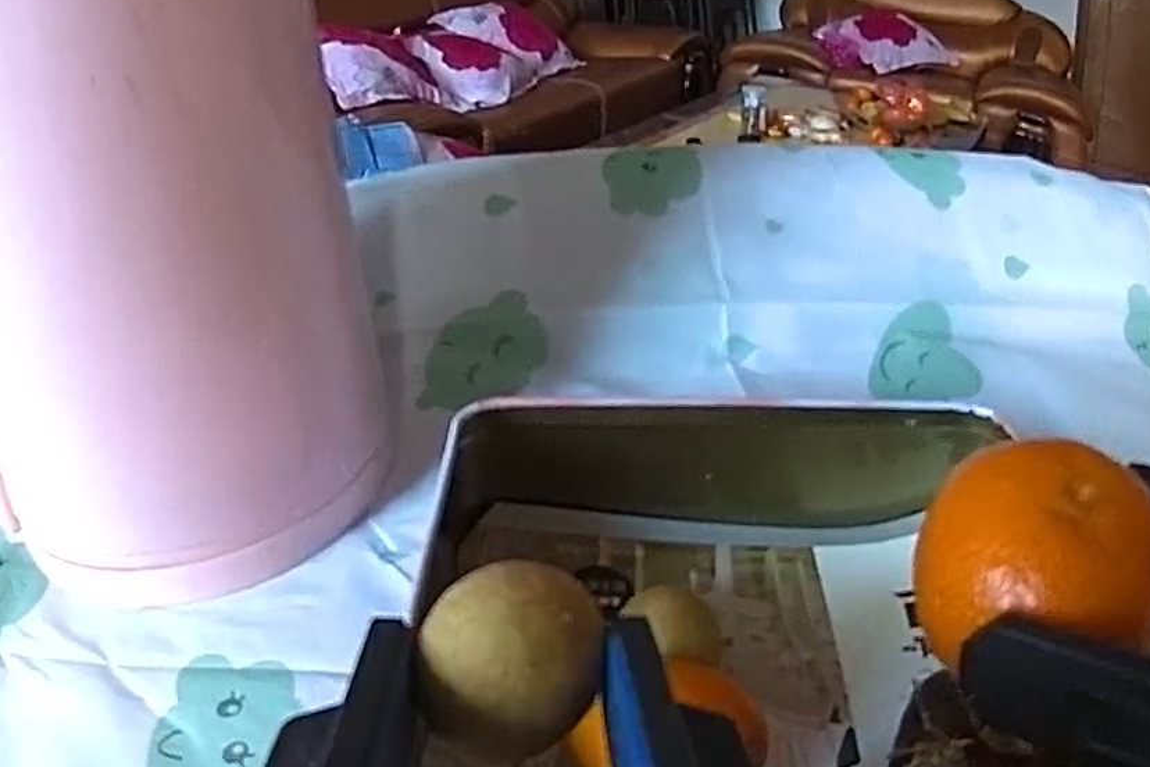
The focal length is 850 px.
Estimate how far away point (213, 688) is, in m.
0.204
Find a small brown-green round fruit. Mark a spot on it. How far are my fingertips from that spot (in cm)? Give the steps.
Where the fingertips would meet: pixel (508, 651), depth ≈ 13.1 cm
Small brown-green round fruit: pixel (514, 637), depth ≈ 10.9 cm
Forward = object depth − fingertip depth = 10.9 − 13.1 = -2.2 cm
Right of the fingertips ≈ 0.1 cm
Down from the fingertips ≈ -0.8 cm
Straight-line distance = √(forward² + right² + down²) = √((-2.2)² + 0.1² + (-0.8)²) = 2.3 cm
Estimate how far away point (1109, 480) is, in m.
0.108
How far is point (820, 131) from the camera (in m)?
1.800
